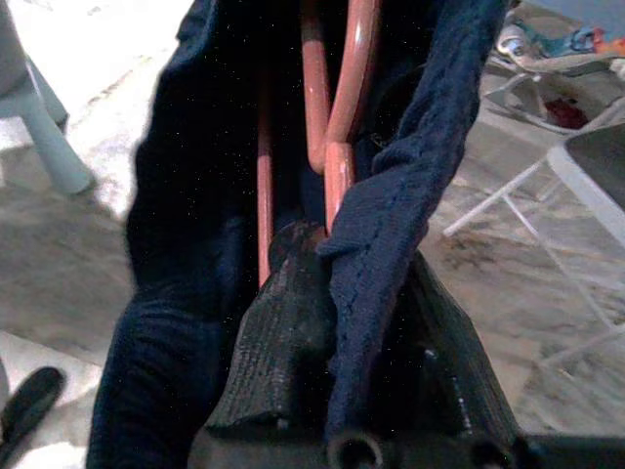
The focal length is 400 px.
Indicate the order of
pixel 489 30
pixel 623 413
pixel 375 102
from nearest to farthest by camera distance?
pixel 489 30 → pixel 375 102 → pixel 623 413

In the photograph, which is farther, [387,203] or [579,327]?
[579,327]

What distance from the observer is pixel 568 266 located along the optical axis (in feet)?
3.608

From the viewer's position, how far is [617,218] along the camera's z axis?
2.342 ft

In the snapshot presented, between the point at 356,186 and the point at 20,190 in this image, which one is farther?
the point at 20,190

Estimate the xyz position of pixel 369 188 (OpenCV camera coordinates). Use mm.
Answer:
(10, -8, 70)

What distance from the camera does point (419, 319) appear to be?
61mm

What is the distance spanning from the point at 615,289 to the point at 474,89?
52.61 inches

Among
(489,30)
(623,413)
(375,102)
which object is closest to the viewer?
(489,30)

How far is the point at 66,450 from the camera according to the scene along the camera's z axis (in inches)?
27.11

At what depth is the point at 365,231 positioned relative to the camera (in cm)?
6.4

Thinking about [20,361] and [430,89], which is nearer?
[430,89]

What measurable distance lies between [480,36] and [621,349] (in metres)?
1.271

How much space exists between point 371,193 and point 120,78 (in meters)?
1.280

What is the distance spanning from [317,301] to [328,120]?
5.0cm

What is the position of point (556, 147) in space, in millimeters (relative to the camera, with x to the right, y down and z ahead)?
(498, -171, 797)

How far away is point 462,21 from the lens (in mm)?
65

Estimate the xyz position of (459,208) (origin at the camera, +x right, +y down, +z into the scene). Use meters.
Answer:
(0.426, -0.064, 1.135)

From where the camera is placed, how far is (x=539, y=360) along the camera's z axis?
0.942 m

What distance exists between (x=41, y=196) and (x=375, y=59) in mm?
1049

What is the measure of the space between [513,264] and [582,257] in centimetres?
24.0

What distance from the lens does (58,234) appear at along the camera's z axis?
87.8 cm

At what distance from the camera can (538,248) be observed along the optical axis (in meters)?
1.114
